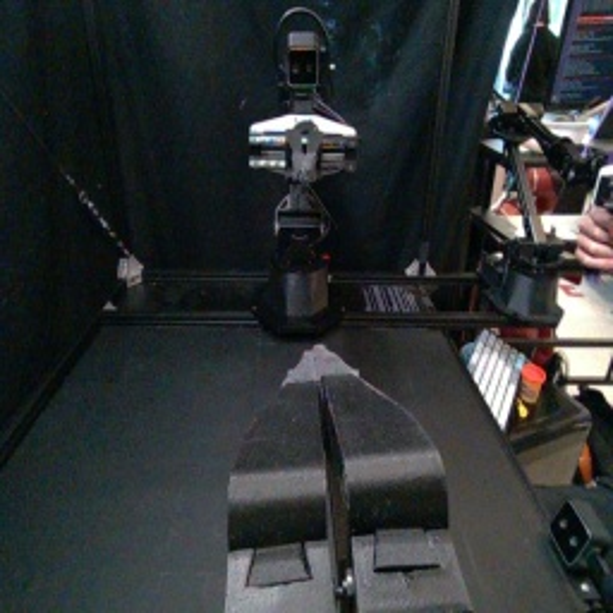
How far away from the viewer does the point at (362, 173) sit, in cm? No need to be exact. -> 87 centimeters
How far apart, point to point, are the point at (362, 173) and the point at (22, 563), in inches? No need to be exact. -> 31 inches
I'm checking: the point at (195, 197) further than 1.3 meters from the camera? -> No
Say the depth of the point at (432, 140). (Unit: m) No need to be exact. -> 0.84 meters
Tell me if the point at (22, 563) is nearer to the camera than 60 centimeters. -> Yes
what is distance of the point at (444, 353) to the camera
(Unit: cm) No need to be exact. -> 72 centimeters
